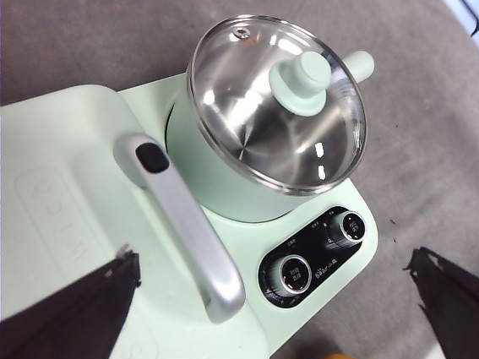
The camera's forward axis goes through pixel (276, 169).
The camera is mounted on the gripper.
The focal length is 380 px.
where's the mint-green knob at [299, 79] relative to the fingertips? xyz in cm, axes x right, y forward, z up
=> (1.5, 14.7, 9.3)
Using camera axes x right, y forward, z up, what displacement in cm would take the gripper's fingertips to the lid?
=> (-0.1, 15.6, 8.2)
